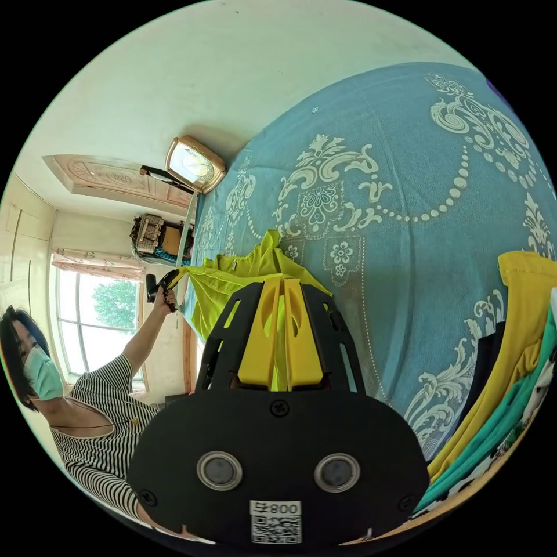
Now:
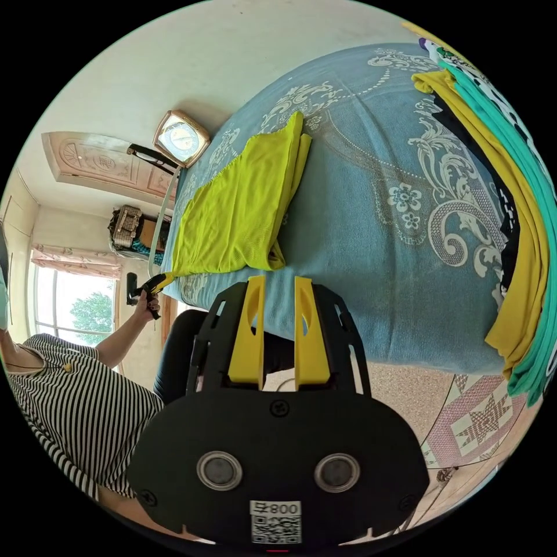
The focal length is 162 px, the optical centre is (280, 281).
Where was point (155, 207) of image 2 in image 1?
[177, 216]
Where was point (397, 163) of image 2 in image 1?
[392, 396]
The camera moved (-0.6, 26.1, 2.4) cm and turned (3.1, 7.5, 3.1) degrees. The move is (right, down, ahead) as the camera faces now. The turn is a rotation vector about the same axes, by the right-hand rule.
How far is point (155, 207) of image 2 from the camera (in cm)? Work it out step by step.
In image 1: (177, 216)
Lens distortion: too large to triangulate
Estimated depth ≈ 146.9 cm
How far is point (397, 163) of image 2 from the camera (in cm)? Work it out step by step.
In image 1: (392, 396)
Lens distortion: too large to triangulate
Estimated depth ≈ 11.9 cm
